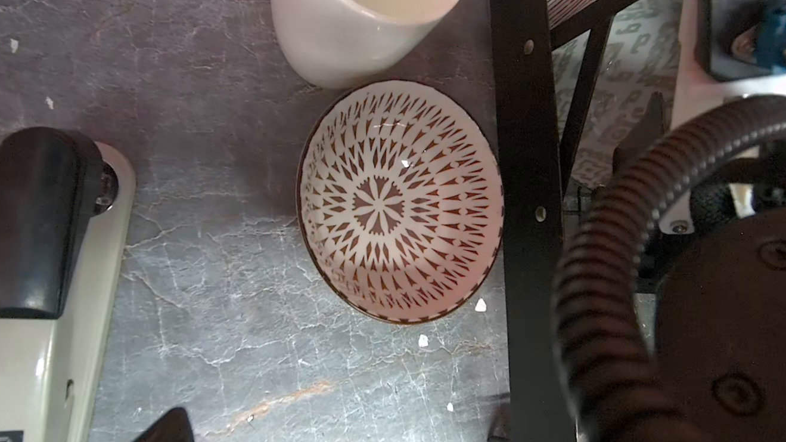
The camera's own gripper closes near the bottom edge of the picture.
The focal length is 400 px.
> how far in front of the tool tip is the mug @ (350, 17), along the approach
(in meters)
Around 0.106 meters to go.
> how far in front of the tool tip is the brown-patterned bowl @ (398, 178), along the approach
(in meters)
Around 0.164 meters to go.
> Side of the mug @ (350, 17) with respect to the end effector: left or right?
Left, no doubt.
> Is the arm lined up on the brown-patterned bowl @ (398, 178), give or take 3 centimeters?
yes
